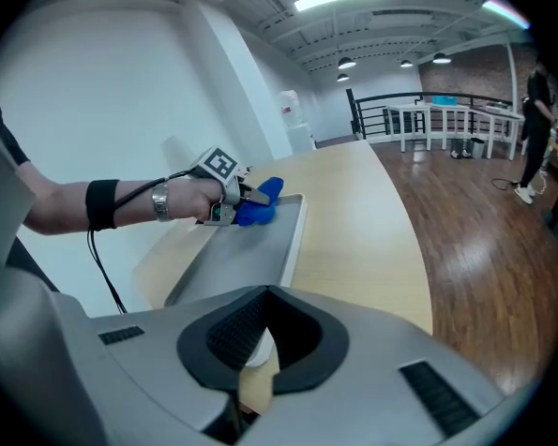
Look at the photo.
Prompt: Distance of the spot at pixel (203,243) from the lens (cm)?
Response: 43.8 centimeters

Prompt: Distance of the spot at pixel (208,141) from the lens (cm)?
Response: 93.6 centimeters

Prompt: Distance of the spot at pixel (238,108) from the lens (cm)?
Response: 100.1 centimeters

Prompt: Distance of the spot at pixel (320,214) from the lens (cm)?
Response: 34.0 centimeters

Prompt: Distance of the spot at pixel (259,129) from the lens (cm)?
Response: 111.4 centimeters

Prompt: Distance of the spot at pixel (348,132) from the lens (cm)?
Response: 411.1 centimeters

